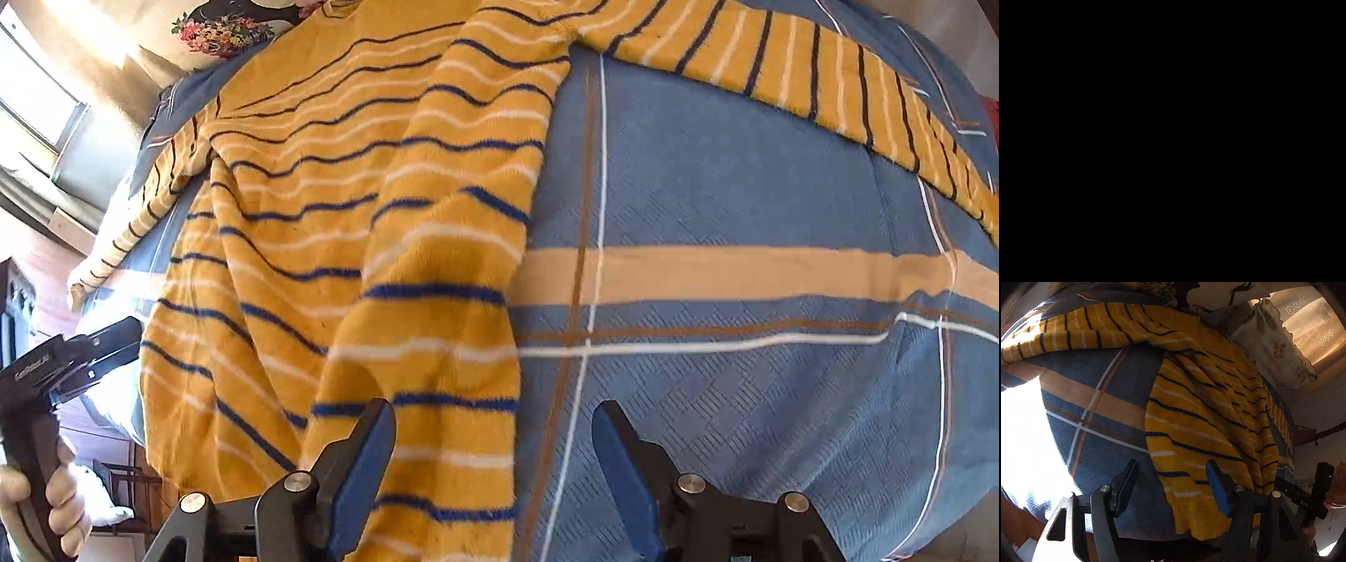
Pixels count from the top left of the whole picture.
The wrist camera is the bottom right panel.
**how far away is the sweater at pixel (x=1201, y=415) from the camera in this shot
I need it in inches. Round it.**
Around 7 inches

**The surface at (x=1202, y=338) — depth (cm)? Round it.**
Around 26 centimeters

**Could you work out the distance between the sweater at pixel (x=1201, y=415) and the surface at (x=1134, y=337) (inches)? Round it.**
Around 6 inches

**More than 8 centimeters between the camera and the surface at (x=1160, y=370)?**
Yes

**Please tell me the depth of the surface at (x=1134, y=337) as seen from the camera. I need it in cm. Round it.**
Around 15 centimeters

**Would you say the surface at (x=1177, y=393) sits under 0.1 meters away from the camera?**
No

